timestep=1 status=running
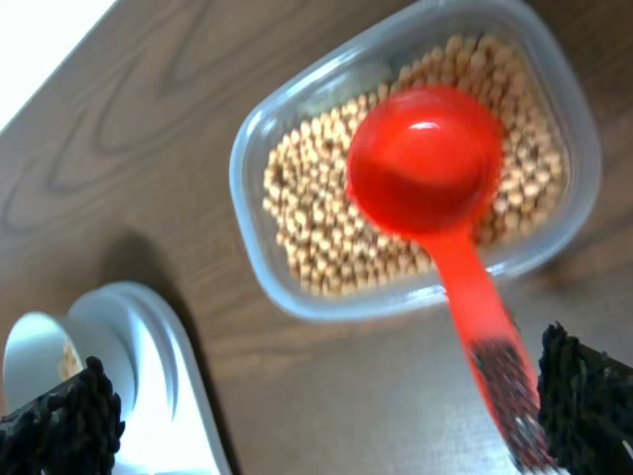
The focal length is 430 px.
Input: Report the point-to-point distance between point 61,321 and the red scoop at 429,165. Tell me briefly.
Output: The distance is about 27.7 cm.
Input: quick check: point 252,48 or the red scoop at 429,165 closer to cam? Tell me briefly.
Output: That's the red scoop at 429,165.
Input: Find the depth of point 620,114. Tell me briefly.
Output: Roughly 20.2 cm from the viewpoint.
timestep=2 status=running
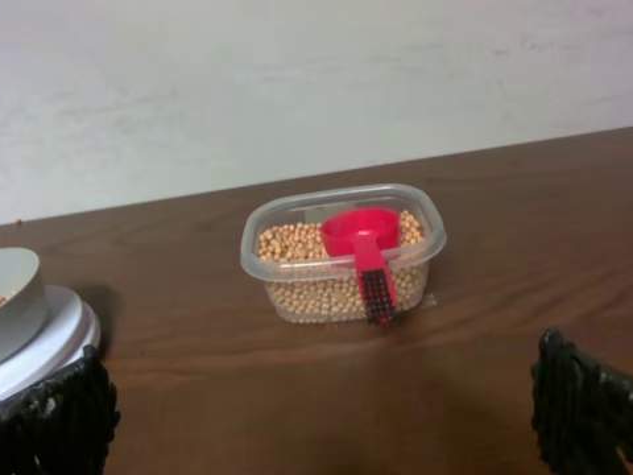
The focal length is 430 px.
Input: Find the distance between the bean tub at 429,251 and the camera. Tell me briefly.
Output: Maybe 30.4 cm.
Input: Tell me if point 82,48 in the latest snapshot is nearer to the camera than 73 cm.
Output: yes
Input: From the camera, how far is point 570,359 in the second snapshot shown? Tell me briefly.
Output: 7.9 cm, roughly.
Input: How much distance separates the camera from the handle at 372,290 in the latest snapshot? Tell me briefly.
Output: 26.2 cm, roughly.
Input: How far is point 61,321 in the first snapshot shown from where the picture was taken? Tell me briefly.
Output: Looks like 30.5 cm.
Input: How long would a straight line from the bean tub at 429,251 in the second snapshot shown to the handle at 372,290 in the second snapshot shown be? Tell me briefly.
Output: Around 6.6 cm, point to point.
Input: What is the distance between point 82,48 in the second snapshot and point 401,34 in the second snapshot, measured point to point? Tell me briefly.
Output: Best guess: 38.8 cm.
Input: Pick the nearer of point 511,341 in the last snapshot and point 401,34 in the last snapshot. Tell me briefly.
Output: Point 511,341 in the last snapshot is the nearer one.
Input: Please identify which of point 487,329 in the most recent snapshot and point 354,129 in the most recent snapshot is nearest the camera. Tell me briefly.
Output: I'd say point 487,329 in the most recent snapshot.
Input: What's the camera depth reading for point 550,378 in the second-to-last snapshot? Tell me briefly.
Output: Point 550,378 in the second-to-last snapshot sits about 8.4 cm away.
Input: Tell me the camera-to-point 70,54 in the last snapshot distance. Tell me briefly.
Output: Roughly 51.1 cm.
